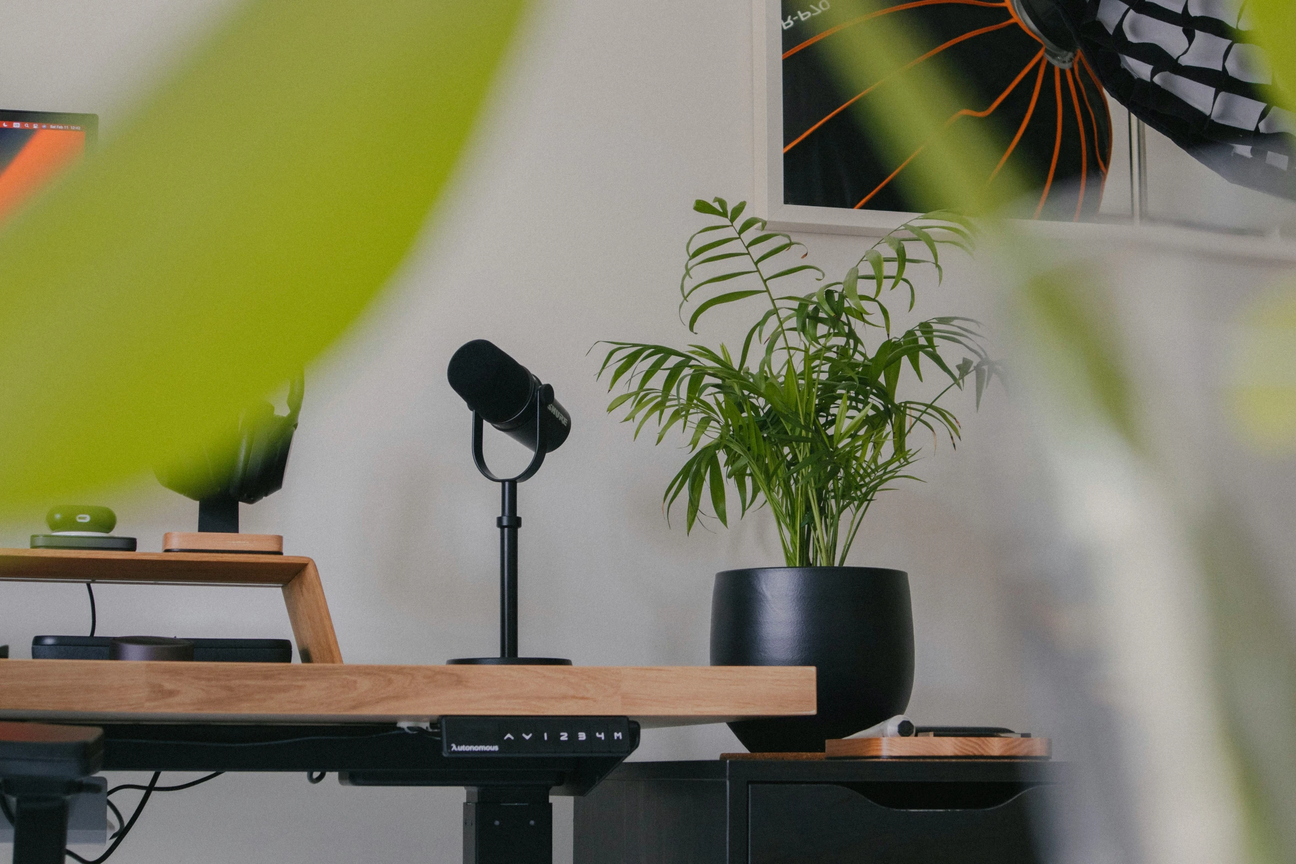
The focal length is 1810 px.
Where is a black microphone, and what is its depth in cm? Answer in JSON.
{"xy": [507, 395], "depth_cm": 192.6}
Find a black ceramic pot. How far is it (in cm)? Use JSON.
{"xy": [820, 640], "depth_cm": 190.3}
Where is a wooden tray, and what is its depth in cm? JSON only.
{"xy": [938, 746], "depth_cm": 177.4}
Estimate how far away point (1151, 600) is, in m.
0.864
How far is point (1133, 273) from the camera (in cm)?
87.7
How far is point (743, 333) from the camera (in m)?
2.519
